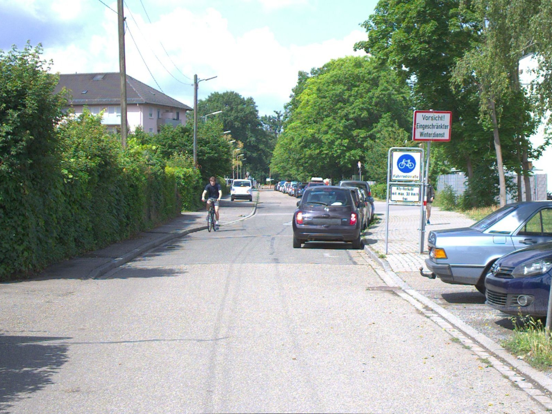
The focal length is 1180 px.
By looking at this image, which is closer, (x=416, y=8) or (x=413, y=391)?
(x=413, y=391)

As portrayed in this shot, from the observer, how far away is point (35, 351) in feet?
35.1

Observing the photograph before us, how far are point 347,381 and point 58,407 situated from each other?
2458mm

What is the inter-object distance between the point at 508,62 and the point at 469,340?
1775 centimetres

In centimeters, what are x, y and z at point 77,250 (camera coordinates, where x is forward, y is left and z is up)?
(2267, 380, -84)

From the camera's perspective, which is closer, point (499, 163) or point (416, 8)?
point (416, 8)

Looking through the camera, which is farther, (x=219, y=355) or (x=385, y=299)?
(x=385, y=299)

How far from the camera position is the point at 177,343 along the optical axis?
37.2 ft

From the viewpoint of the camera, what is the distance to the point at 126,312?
46.3 ft

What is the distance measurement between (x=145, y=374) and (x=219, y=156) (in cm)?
6341

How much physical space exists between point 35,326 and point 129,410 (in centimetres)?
479

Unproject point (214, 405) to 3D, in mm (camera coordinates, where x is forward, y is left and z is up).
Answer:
(8378, 439, -1394)

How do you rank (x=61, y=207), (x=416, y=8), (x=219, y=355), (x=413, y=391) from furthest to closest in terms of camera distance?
(x=416, y=8) > (x=61, y=207) > (x=219, y=355) > (x=413, y=391)

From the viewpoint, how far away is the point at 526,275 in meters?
12.5

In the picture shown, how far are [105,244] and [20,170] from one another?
8.32 meters

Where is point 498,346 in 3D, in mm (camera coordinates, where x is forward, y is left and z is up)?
(11531, -2170, -1349)

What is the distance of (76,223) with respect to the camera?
2305 centimetres

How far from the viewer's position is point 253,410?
820 cm

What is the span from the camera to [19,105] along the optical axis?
18080mm

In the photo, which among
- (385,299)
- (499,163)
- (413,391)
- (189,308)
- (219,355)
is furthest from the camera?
(499,163)

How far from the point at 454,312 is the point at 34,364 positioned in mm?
6419

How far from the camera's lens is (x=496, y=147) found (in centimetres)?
5072

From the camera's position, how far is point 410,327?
13.3 m
